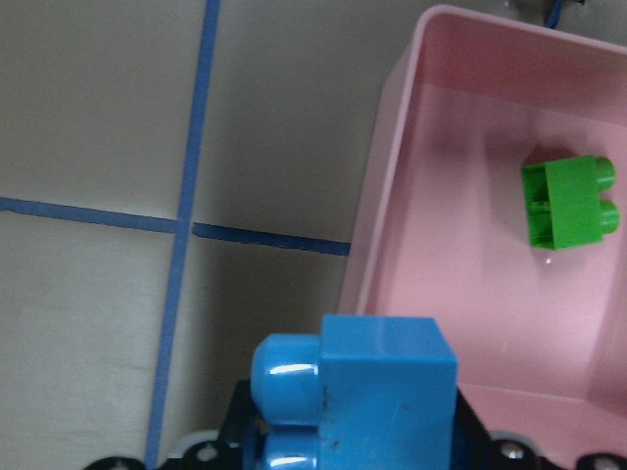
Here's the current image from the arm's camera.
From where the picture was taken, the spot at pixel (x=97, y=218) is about 325mm away.
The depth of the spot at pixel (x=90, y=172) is 322mm.
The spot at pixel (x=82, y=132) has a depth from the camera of 319mm.
